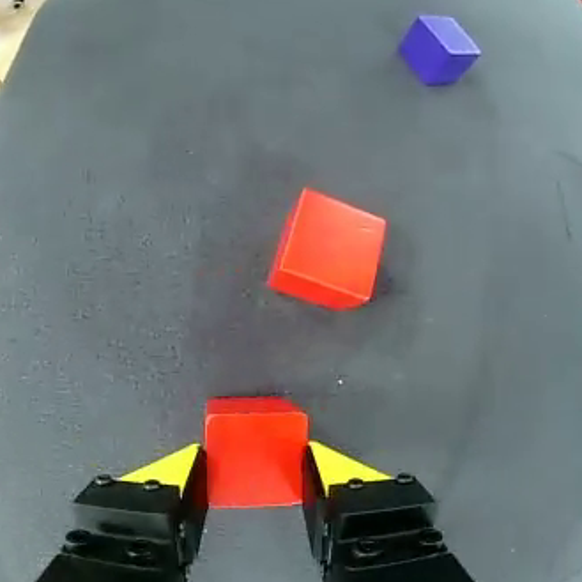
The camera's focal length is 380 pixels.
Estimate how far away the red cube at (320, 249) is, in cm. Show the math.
True span ≈ 3.1 cm
Edges: (281, 236), (377, 268)
Apparent span = √((377 - 281)² + (268 - 236)²) = 101 px
Distance = focal length · true span / apparent span = 380 · 3.1 / 101 = 11.7 cm
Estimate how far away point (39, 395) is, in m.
0.12
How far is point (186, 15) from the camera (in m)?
0.15
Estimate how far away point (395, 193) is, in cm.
15.1
